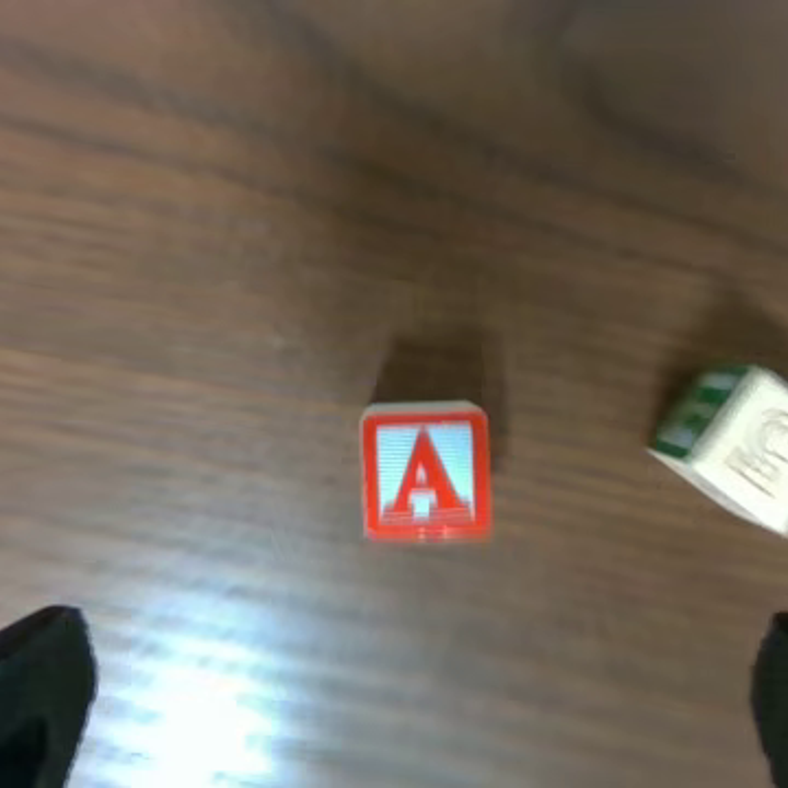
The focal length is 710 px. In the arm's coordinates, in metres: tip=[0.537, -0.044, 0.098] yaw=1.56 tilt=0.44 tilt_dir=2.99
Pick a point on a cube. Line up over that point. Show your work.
Cube: at (749, 441)
Spot straight below the gripper: (392, 532)
Error right in the image ≈ 0.085 m
Error up in the image ≈ 0.022 m
Image right, in the arm's axes = (cos(yaw), sin(yaw)) = (cos(1.56), sin(1.56)) = (0.011, 1.000)
Image up, in the arm's axes = (-sin(yaw), cos(yaw)) = (-1.000, 0.011)
Move = error right × image right + error up × image up = 0.085 × (0.011, 1.000) + 0.022 × (-1.000, 0.011) = (-0.021, 0.085) m
New position = tip + move = (0.537, -0.044) + (-0.021, 0.085) = (0.516, 0.041) m
Distance to move = √((-0.021)² + 0.085²) = 0.088 m
Lined up before moving (within 0.02 m)? 0.088 ≥ 0.02, so no
